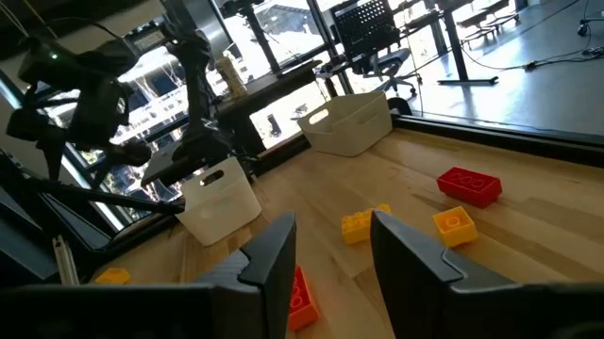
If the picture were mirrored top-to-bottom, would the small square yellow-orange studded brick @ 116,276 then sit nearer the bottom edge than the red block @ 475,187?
no
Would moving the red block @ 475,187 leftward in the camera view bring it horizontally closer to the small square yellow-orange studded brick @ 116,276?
yes
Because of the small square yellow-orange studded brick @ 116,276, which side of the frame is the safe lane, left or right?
right
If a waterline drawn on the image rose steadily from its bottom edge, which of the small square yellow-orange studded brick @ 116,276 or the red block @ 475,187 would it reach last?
the red block
